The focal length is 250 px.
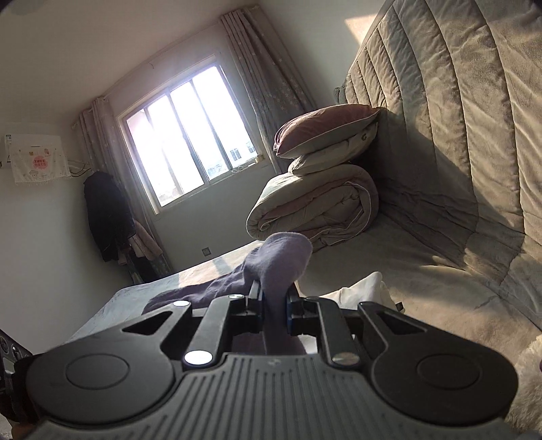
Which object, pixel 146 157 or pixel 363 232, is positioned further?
pixel 146 157

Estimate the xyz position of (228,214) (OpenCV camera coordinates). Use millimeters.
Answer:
(-455, -109, 2578)

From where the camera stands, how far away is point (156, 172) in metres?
2.657

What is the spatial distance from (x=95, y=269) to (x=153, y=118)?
71.52 inches

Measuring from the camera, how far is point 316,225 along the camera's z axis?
3.052ft

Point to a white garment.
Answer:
[359, 288]

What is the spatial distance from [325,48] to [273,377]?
1635 mm

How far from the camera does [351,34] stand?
2.712 ft

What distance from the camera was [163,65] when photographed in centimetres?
227.2

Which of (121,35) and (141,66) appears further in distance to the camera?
(141,66)

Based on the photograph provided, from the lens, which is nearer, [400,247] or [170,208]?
[400,247]

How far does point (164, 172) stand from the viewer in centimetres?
265.5

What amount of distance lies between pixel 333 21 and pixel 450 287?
1.229 metres

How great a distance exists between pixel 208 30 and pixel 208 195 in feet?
6.305

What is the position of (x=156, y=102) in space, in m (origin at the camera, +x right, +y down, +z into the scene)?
(-1.354, -1.437, 2.471)

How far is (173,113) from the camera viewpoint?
249.8 cm

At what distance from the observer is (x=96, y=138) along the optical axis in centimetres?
234.4

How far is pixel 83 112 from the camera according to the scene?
225.2 cm
